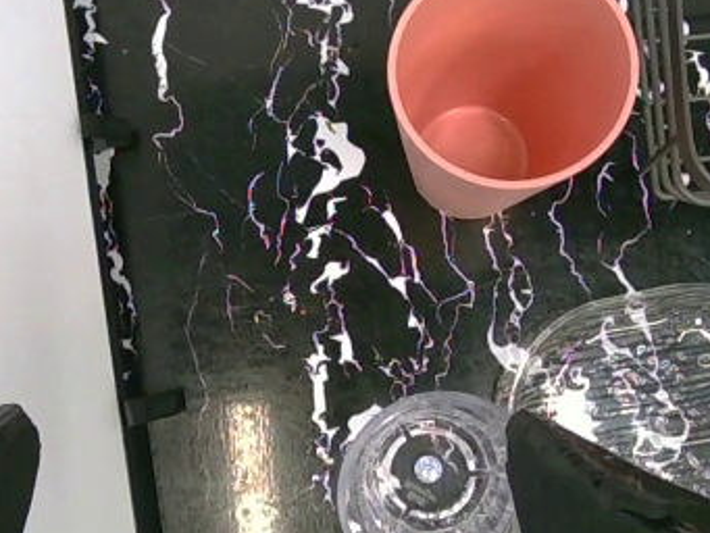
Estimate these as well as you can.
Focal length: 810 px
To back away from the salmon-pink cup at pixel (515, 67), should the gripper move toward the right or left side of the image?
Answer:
Left
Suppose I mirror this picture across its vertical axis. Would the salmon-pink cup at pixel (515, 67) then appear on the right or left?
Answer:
Left
